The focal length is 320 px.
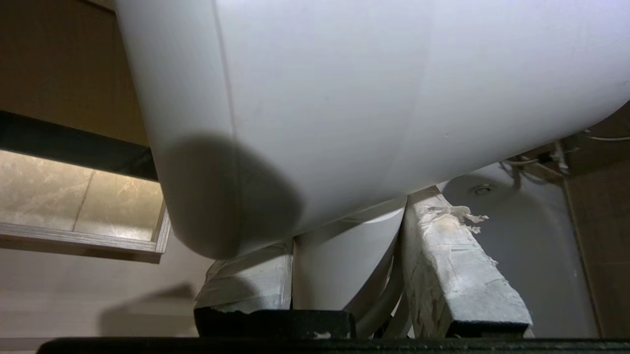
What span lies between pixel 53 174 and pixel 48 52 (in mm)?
654

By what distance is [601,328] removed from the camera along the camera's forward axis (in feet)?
3.356

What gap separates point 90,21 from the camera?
0.300 m

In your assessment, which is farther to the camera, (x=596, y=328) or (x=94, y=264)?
(x=596, y=328)

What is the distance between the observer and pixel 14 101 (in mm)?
449

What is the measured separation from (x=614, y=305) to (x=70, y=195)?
164.6 centimetres

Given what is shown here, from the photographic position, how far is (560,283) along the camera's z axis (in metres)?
1.039

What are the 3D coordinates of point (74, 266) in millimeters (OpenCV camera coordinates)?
(-480, 172, 620)

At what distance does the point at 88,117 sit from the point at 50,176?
50.2 cm

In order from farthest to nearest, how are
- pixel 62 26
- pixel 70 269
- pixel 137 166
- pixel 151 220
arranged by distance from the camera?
pixel 151 220
pixel 137 166
pixel 70 269
pixel 62 26

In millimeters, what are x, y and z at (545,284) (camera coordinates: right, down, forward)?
(742, 348, 1039)

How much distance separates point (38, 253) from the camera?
597 mm

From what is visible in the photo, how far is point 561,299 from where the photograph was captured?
3.381 feet

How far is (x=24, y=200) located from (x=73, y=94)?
57.6 cm

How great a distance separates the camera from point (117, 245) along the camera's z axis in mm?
574

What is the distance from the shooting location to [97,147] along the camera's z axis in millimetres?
714

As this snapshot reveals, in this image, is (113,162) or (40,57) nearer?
(40,57)
